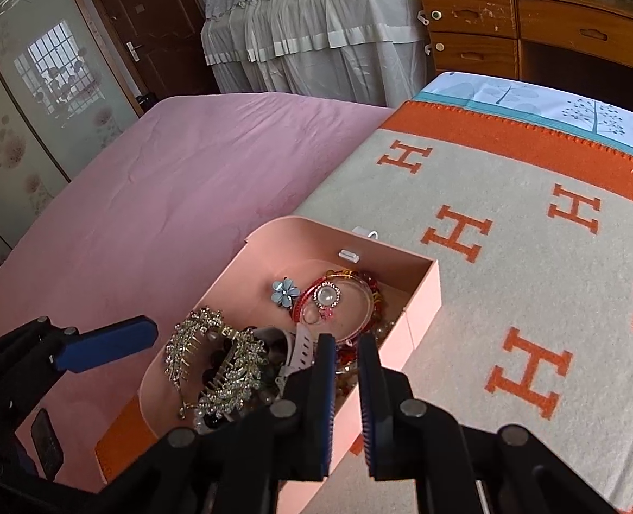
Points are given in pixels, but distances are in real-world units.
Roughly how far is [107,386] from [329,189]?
1.541ft

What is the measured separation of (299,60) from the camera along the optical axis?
4.307 ft

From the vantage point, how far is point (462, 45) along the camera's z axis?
88.1cm

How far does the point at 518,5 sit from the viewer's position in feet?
2.062

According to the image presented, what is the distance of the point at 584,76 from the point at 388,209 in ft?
3.387

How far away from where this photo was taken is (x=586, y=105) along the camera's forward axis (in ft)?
0.928

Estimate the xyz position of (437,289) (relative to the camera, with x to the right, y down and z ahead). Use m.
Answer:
(0.070, 0.019, 0.183)

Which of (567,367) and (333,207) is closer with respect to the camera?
(567,367)

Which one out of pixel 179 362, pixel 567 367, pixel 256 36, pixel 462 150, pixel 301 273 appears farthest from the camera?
pixel 256 36

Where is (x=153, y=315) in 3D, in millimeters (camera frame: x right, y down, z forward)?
(-267, 94, 491)

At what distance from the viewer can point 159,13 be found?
2.145m

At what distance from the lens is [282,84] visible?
151.3 centimetres

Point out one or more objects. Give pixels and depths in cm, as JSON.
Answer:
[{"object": "blanket", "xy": [561, 296], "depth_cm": 17.3}]

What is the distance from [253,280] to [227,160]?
555 millimetres

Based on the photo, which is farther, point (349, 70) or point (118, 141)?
point (118, 141)

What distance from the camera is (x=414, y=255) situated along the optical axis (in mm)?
177

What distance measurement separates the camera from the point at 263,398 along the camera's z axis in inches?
6.92

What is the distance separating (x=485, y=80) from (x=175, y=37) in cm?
307.0
